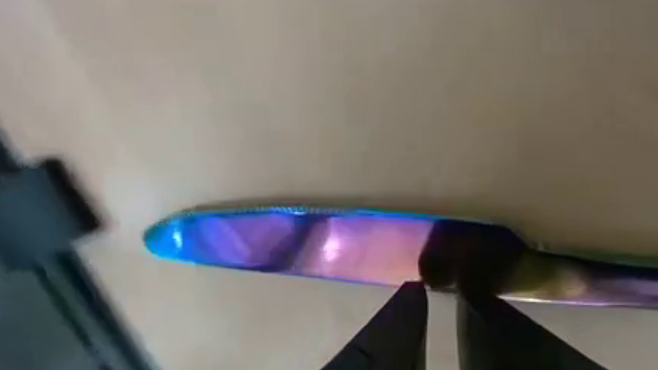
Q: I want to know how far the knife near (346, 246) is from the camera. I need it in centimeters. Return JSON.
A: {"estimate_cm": 11.7}
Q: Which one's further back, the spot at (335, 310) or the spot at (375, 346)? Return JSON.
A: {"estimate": "spot at (335, 310)"}
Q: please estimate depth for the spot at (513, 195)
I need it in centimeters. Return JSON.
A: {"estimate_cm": 9.7}
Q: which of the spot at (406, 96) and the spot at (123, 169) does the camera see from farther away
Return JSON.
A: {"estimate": "spot at (123, 169)"}
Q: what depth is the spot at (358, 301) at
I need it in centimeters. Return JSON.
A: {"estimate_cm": 12.5}
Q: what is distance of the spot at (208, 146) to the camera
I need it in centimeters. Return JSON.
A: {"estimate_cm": 12.9}
